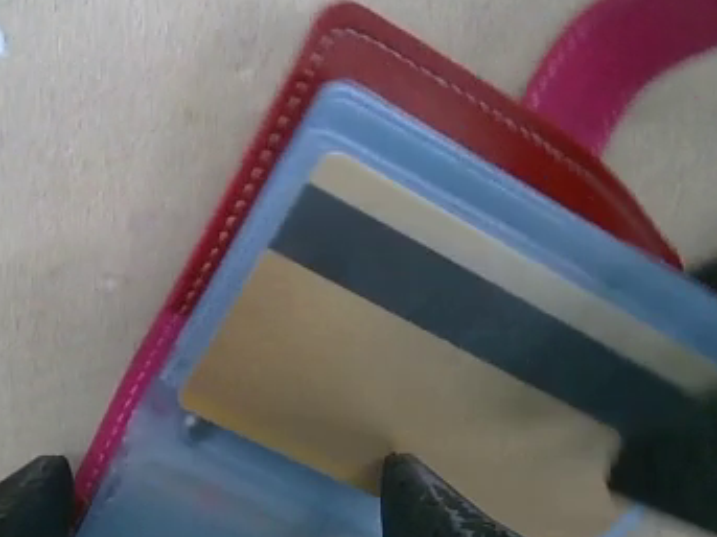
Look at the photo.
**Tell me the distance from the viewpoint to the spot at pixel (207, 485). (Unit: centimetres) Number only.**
14.7

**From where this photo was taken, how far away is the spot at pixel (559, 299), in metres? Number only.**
0.139

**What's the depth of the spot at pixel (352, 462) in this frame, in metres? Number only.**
0.147

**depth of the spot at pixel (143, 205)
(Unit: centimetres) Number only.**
14.7

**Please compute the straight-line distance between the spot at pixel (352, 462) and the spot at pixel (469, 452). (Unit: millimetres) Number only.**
21

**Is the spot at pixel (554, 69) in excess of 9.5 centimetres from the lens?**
Yep.

